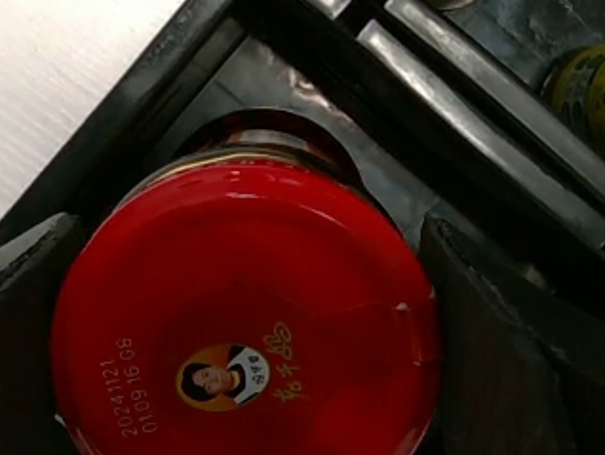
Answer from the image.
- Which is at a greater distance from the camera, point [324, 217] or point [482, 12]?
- point [482, 12]
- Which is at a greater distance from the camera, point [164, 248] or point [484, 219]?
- point [484, 219]
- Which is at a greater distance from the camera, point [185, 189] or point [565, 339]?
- point [185, 189]
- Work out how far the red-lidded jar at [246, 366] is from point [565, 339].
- approximately 5.0 centimetres
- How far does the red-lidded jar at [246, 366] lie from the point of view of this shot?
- approximately 11.8 centimetres
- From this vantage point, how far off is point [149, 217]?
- approximately 11.3 centimetres
